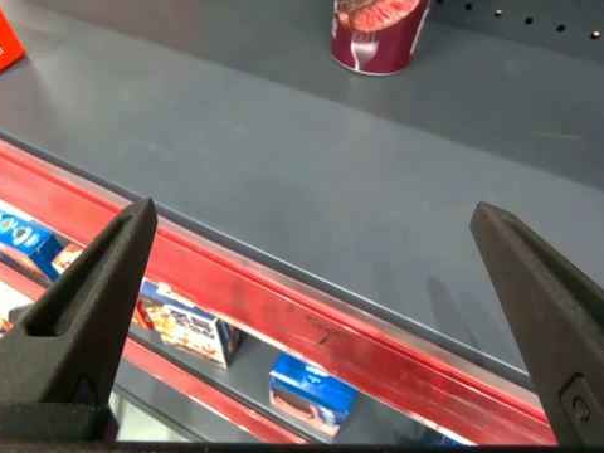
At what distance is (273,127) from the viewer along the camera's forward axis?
29.6cm

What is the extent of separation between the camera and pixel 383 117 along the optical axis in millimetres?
313

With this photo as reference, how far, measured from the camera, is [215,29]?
0.384 metres

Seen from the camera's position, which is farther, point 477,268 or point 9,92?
point 9,92

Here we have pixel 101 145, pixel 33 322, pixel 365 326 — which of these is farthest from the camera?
pixel 101 145

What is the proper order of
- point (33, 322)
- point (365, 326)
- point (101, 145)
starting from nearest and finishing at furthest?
1. point (33, 322)
2. point (365, 326)
3. point (101, 145)

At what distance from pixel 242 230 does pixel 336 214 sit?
0.057 m

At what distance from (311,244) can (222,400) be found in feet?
1.808

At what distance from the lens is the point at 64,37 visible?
0.359 m

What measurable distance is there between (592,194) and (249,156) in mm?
226

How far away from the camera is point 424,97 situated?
0.333m

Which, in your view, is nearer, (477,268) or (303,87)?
(477,268)

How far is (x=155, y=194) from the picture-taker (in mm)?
246

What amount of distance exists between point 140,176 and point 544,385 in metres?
0.234

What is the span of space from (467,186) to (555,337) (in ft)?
0.610

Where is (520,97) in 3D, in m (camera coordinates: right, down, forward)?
(0.179, -0.106, 0.341)

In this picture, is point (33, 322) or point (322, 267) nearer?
point (33, 322)

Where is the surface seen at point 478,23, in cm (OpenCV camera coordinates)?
(18.2, -21.0, 42.7)

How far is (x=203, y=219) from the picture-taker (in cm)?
23.8

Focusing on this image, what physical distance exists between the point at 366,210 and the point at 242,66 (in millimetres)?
184

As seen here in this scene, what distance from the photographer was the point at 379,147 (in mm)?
289

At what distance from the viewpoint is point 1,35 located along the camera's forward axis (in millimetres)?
311

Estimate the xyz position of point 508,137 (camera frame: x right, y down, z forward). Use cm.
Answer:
(15.2, -6.5, 30.6)
